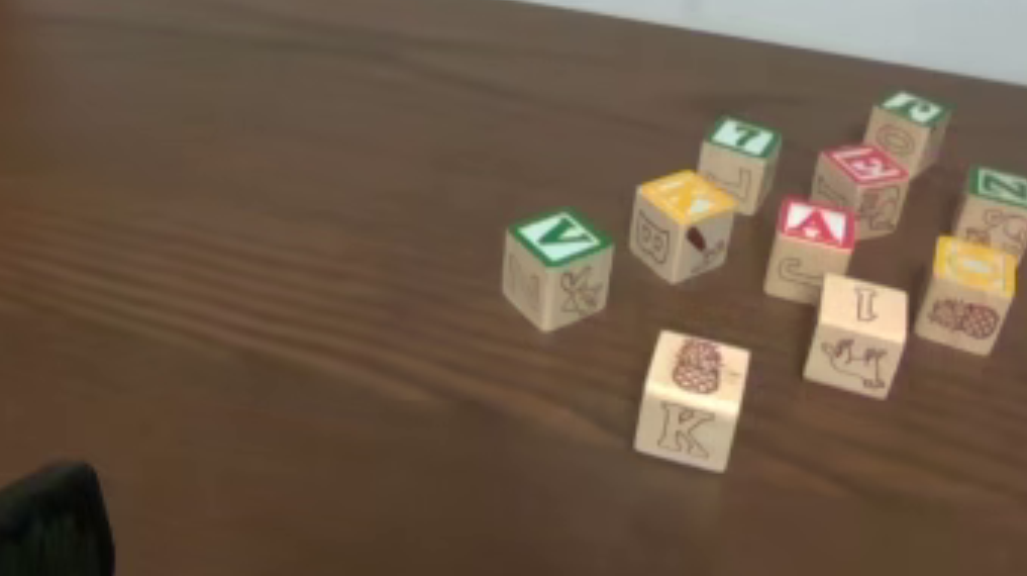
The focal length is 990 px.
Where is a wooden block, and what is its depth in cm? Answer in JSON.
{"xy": [855, 353], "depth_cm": 34.5}
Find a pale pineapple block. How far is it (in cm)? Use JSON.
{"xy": [970, 289], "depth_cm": 36.6}
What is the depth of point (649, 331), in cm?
37.4
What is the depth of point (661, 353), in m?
0.320
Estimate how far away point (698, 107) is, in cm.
53.2
